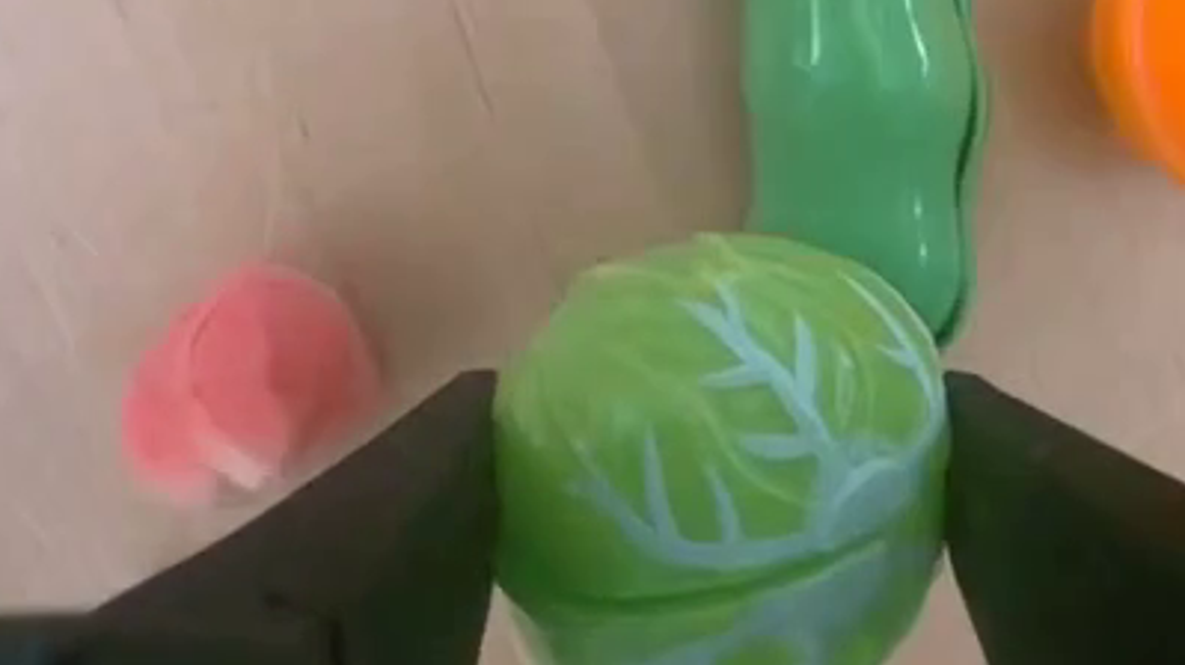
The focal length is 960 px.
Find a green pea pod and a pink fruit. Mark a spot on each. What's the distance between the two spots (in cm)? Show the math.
Green pea pod: at (839, 31), depth: about 11.3 cm
Pink fruit: at (245, 387), depth: about 11.7 cm
Gap across the image: about 8.3 cm
Depth gap = 11.7 - 11.3 = 0.4 cm
Total distance = sqrt(gap across the image^2 + depth gap^2) = sqrt(8.3^2 + 0.4^2) = 8.3 cm
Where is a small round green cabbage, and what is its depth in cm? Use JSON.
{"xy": [717, 473], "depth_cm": 8.5}
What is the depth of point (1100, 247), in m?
0.148
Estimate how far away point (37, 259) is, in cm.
13.5
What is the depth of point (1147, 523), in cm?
7.0
